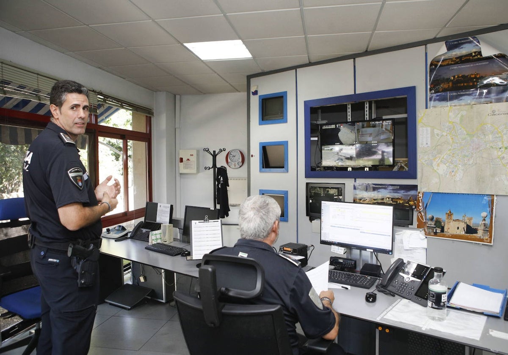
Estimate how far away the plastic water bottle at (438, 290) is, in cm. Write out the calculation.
Opposite edges: (438, 267), (436, 320)
Real size: about 28.4 cm
Apparent size = sqrt((438 - 436)^2 + (320 - 267)^2) = 53 px
Focal length: about 310 px
Depth = focal length * real size / apparent size = 310 * 28.4 / 53 = 166.1 cm
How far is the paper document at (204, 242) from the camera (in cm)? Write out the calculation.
Opposite edges: (201, 220), (201, 259)
Real size: about 32.8 cm
Apparent size = 259 - 220 = 39 px
Depth = focal length * real size / apparent size = 310 * 32.8 / 39 = 260.7 cm
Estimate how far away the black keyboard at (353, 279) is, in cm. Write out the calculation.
Opposite edges: (328, 274), (375, 283)
Real size: about 32.1 cm
Apparent size = sqrt((375 - 328)^2 + (283 - 274)^2) = 48 px
Depth = focal length * real size / apparent size = 310 * 32.1 / 48 = 207.3 cm
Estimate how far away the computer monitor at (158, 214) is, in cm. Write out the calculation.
Opposite edges: (145, 211), (172, 214)
Real size: about 30.9 cm
Apparent size = sqrt((172 - 145)^2 + (214 - 211)^2) = 27 px
Depth = focal length * real size / apparent size = 310 * 30.9 / 27 = 354.8 cm
